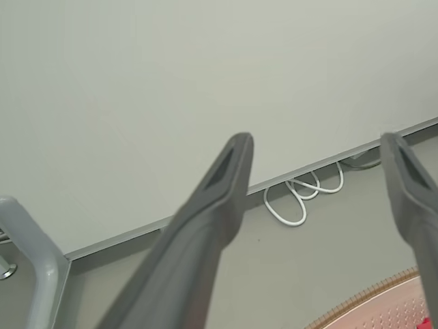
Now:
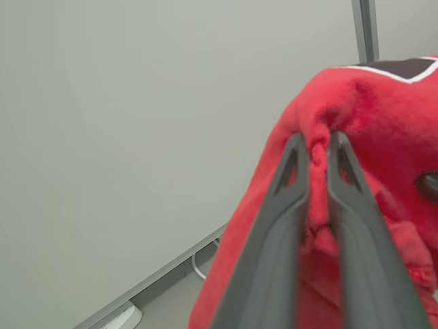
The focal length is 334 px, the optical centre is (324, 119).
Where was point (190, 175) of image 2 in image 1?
[283, 111]
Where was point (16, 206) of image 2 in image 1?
[140, 99]
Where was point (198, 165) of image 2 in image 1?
[292, 104]
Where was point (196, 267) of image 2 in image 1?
[267, 201]
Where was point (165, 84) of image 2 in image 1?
[281, 19]
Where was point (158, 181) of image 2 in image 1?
[256, 109]
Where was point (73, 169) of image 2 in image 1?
[190, 78]
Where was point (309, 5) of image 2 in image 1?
out of view
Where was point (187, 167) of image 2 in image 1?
[283, 103]
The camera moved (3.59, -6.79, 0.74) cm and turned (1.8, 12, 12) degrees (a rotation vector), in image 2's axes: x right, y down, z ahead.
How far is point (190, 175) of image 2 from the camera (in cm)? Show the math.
In image 1: (283, 111)
Lens distortion: small
With the camera's turn undone = (283, 111) rotated by (-1.8, -12, -12) degrees = (210, 138)
Shift in y = 138 − 175 = -37 px
Pixels from centre = 138 − 119 = 19 px
Depth = (focal length × move down − pixels from centre × move ahead) / shift = (334 × (-6.79) − 19 × 0.74) / (-37) = (-2267.86 − 14.06) / (-37) = -2281.92 / (-37) = 61.7 cm
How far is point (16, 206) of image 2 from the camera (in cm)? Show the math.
In image 1: (140, 99)
Lens distortion: too large to triangulate
Estimated depth ≈ 46.6 cm
